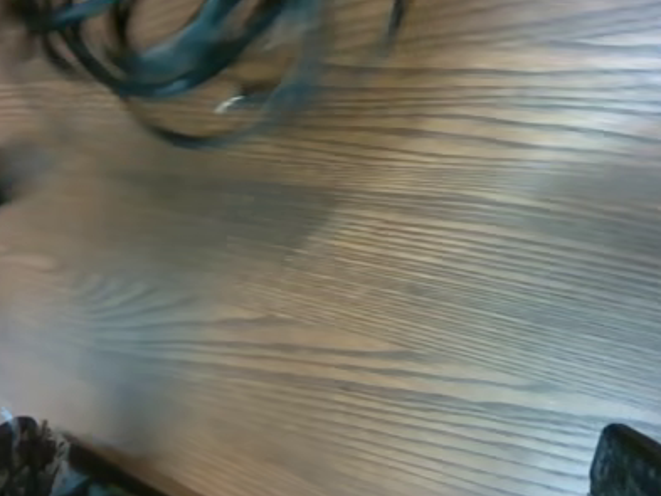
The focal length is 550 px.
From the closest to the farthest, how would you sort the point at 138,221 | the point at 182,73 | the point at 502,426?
the point at 502,426, the point at 182,73, the point at 138,221

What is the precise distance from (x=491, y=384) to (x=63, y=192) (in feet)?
1.29

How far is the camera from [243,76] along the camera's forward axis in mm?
338

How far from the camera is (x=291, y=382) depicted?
372 millimetres

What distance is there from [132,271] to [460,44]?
12.37 inches

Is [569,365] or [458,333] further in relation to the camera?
[458,333]

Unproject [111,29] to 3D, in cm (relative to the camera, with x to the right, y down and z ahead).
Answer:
(-15.9, -15.9, 39.6)

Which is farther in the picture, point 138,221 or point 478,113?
point 138,221

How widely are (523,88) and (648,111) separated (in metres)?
0.05

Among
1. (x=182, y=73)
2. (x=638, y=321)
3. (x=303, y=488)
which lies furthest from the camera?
(x=303, y=488)

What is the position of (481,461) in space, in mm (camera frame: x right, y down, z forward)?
(85, 120, 304)

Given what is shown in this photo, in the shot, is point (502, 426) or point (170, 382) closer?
point (502, 426)

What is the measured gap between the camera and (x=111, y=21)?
0.39 metres

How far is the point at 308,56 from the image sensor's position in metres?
0.31

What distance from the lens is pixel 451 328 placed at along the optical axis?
0.971 feet

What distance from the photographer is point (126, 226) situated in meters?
0.44

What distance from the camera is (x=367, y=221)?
12.23 inches

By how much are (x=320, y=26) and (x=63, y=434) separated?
0.51m

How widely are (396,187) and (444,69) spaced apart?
0.07 m

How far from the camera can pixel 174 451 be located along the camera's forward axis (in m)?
0.47

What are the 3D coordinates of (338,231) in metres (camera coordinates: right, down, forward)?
(0.005, -0.010, 0.323)

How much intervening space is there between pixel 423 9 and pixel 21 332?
1.765ft

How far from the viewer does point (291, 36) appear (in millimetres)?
312
